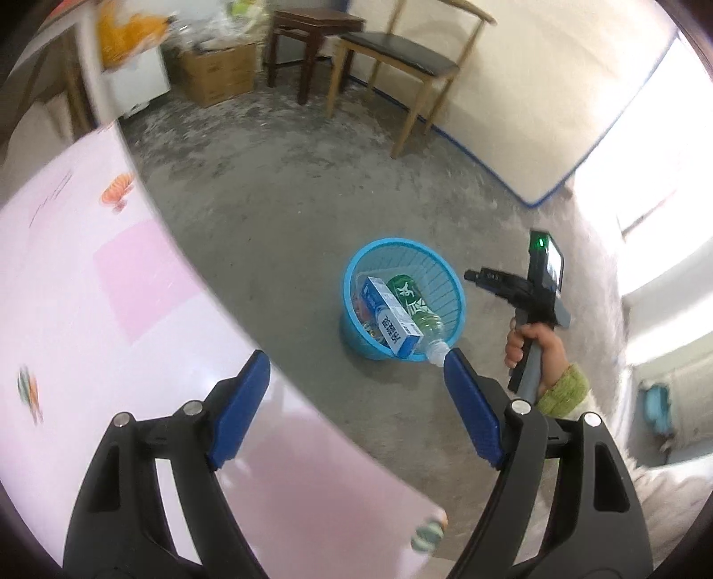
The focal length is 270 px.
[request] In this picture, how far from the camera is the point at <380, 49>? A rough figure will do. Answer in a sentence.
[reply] The camera sees the point at <380, 49> at a depth of 0.67 m.
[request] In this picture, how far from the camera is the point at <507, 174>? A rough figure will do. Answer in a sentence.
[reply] The camera sees the point at <507, 174> at a depth of 1.11 m.
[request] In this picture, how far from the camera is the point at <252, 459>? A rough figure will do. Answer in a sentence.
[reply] The camera sees the point at <252, 459> at a depth of 0.13 m.
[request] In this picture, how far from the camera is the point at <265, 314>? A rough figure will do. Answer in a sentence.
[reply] The camera sees the point at <265, 314> at a depth of 0.65 m.
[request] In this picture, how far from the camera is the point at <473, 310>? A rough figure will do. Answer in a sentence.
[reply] The camera sees the point at <473, 310> at a depth of 0.80 m.
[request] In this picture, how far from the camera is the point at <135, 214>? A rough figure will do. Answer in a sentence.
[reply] The camera sees the point at <135, 214> at a depth of 0.18 m.
